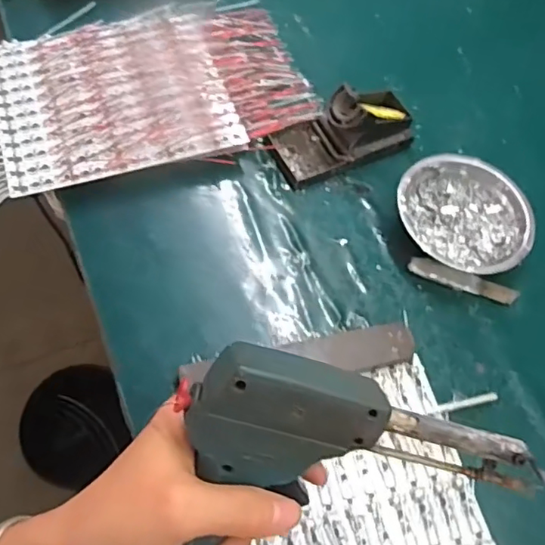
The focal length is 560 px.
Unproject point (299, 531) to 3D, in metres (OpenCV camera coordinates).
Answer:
(0.020, 0.193, 0.426)

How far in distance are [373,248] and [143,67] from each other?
0.999 ft

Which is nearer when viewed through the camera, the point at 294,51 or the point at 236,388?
the point at 236,388

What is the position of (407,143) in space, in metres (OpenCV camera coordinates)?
(0.145, -0.138, 0.600)

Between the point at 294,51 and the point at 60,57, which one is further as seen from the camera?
the point at 294,51

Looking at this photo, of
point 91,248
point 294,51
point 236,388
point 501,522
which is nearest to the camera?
point 236,388

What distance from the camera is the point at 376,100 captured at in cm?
60.8

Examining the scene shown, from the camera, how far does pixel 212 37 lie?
599mm

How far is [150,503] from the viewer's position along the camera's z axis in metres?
0.253

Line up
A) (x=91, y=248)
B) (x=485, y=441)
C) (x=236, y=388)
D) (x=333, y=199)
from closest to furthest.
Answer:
1. (x=236, y=388)
2. (x=485, y=441)
3. (x=91, y=248)
4. (x=333, y=199)

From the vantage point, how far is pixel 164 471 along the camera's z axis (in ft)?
0.852

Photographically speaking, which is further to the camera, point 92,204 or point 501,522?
point 92,204

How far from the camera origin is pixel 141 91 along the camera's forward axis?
559mm

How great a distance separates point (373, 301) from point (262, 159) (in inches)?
7.32

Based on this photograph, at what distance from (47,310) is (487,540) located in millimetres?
1015

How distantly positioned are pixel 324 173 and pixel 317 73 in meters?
0.150

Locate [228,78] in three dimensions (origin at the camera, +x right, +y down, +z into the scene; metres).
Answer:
(-0.046, -0.203, 0.572)

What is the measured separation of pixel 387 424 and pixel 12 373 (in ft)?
3.609

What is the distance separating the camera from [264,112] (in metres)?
0.567

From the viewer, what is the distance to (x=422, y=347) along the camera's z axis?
0.509 metres

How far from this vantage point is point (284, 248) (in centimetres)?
53.6

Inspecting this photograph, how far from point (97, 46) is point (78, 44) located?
0.020 meters

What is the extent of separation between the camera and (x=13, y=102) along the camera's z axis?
53.4 centimetres
